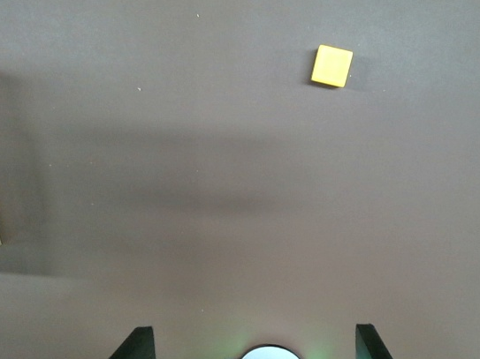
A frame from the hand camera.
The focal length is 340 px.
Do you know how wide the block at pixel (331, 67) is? 5.0 cm
